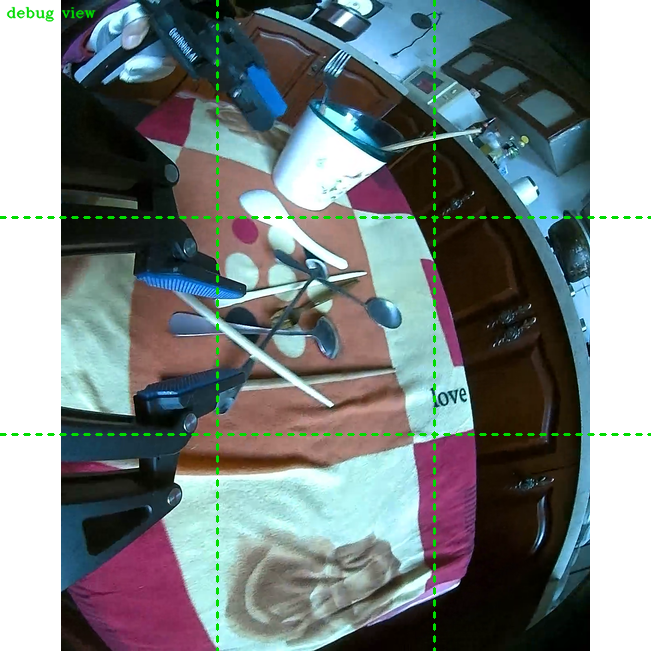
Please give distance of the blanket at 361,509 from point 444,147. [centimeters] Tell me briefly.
approx 106.8 centimeters
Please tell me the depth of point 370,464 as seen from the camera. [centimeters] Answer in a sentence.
It's about 21.2 centimeters away.
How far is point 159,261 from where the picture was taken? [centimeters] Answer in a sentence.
It's 6.9 centimeters away.
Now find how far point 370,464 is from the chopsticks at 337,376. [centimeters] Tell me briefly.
Around 9.5 centimeters.
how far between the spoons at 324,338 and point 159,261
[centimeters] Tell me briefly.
roughly 18.1 centimeters
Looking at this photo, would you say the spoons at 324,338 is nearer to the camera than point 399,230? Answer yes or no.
yes
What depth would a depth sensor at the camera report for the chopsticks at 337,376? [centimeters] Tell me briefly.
22.4 centimeters.
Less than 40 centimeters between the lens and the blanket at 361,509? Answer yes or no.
yes
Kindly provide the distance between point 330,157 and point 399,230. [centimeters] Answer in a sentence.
My estimate is 17.9 centimeters.
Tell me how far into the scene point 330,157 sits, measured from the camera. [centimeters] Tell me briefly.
Roughly 21.7 centimeters.
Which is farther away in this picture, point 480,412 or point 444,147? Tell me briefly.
Point 444,147, by depth.
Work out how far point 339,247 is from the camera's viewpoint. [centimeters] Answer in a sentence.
It's about 30.1 centimeters away.
